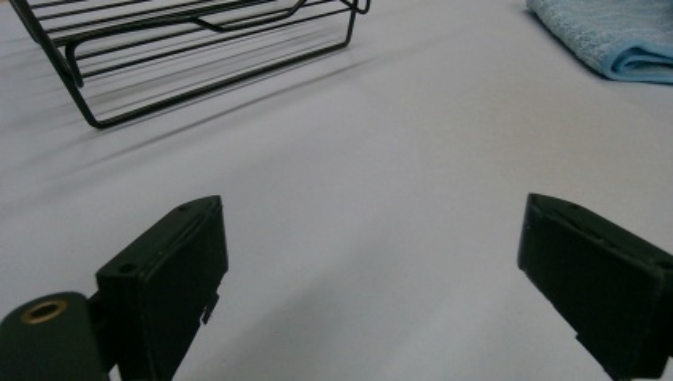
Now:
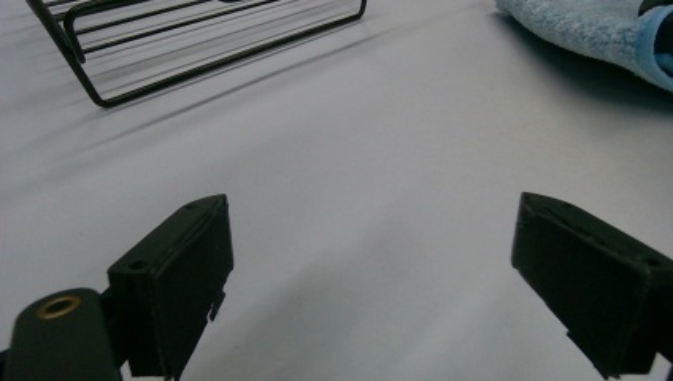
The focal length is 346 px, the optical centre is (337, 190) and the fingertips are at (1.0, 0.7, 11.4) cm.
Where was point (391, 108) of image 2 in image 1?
[376, 131]
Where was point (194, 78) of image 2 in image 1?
[187, 101]
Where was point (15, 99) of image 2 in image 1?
[10, 119]
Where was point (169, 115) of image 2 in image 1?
[161, 136]
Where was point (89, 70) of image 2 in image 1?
[85, 93]
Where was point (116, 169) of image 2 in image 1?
[109, 187]
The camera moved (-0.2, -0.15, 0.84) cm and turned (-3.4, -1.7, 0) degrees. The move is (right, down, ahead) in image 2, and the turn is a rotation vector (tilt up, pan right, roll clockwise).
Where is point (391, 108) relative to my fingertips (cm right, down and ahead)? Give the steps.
Same point in image 1: (376, 131)
Lens distortion: small
With the camera's turn undone = (376, 131) rotated by (3.4, 1.7, 0) degrees = (387, 109)
Shift in x = 387 - 391 = -4 px, too small to triangulate
Estimated depth ≈ 21.1 cm
Right of the camera = (x - centre x) * depth / focal length = (391 - 337) * 21.1 / 346 = 3.3 cm
Down from the camera = (y - centre y) * depth / focal length = (108 - 190) * 21.1 / 346 = -5.0 cm
From the fingertips = (right, down, depth) - fingertips = (3.3, -5.0, 21.1) - (1.0, 0.7, 11.4) = (2.3, -5.7, 9.7) cm
Between the fingers? no
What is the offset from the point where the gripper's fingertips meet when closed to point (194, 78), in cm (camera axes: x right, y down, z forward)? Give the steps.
Same point in image 1: (187, 101)
Lens distortion: small
With the camera's turn undone = (187, 101) rotated by (3.4, 1.7, 0) degrees = (197, 80)
Shift in x = 197 - 194 = 3 px, too small to triangulate
Estimated depth ≈ 21.3 cm
Right of the camera = (x - centre x) * depth / focal length = (194 - 337) * 21.3 / 346 = -8.8 cm
Down from the camera = (y - centre y) * depth / focal length = (78 - 190) * 21.3 / 346 = -6.9 cm
From the fingertips = (right, down, depth) - fingertips = (-8.8, -6.9, 21.3) - (1.0, 0.7, 11.4) = (-9.8, -7.6, 9.9) cm
Between the fingers? no
